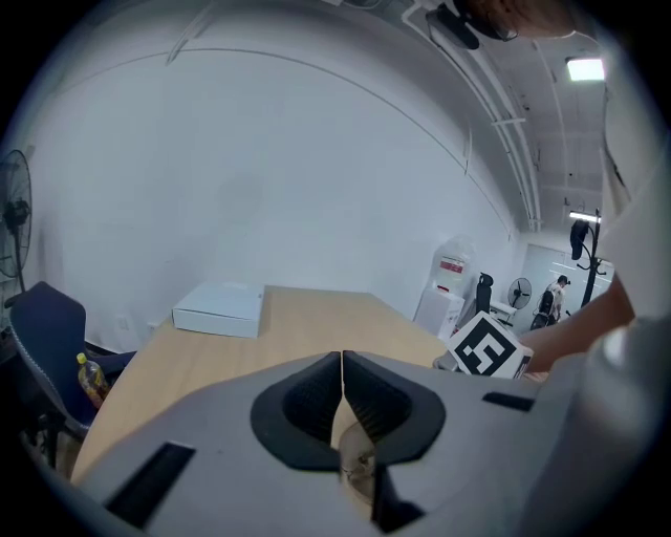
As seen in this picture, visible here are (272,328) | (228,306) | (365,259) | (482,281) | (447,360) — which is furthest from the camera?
(482,281)

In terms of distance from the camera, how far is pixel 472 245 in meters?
1.096

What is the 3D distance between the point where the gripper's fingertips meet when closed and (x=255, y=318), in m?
0.371

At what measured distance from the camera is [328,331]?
51.7cm

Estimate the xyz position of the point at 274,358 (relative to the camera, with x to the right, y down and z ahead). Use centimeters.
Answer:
(-15.6, 21.8, 34.2)

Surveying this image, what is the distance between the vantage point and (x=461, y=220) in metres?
1.371

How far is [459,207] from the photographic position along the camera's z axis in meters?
1.311

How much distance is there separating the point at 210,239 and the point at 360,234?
830mm

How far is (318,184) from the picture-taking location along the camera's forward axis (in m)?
0.790

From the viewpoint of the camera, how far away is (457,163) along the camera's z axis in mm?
1182

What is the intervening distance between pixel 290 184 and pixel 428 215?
1068 mm

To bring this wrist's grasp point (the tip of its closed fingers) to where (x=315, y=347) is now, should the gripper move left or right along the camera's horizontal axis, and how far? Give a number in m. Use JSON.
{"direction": "left", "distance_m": 0.073}

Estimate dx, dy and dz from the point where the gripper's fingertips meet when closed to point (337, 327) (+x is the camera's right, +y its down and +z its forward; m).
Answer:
(-0.010, 0.160, 0.445)

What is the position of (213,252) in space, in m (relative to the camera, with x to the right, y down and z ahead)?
(-0.619, -0.086, 0.664)

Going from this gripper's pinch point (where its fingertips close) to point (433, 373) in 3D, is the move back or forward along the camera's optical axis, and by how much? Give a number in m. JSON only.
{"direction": "back", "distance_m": 0.046}

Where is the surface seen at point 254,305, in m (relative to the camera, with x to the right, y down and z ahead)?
(-0.259, 0.113, 0.449)

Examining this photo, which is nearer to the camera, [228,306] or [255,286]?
[228,306]

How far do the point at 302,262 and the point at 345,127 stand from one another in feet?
2.805

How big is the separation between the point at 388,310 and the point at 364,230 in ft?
1.657

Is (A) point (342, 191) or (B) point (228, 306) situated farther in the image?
(A) point (342, 191)

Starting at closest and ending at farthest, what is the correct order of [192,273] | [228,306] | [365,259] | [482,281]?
[228,306]
[192,273]
[365,259]
[482,281]

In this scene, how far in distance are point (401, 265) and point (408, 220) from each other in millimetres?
343

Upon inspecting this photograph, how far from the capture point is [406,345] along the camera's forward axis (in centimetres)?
51.9

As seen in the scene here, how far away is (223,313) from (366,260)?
839 mm

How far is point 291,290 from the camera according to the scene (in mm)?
824

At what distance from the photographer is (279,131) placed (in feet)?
2.096

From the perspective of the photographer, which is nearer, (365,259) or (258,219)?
(258,219)
